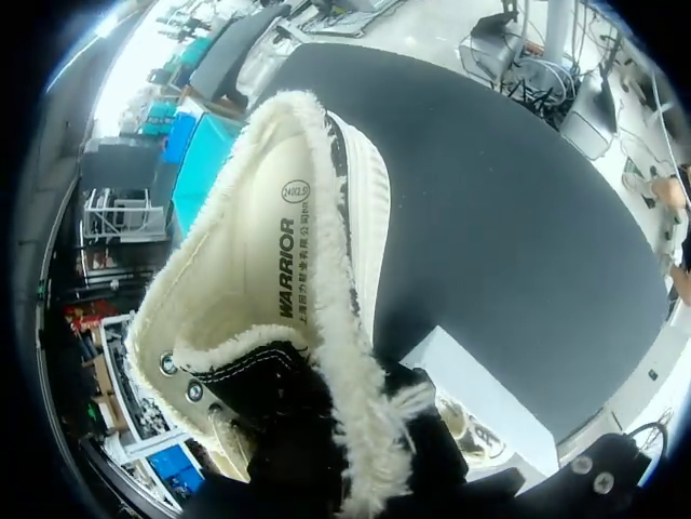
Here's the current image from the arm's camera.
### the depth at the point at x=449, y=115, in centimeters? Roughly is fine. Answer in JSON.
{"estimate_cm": 30}

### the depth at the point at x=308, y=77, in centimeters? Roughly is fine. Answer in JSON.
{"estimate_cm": 43}

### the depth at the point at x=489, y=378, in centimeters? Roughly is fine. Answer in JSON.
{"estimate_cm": 28}

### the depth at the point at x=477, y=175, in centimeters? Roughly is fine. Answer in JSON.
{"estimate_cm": 29}

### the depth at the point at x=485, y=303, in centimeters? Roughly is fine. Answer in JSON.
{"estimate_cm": 30}

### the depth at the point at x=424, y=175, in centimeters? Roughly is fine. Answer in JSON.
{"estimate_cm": 33}

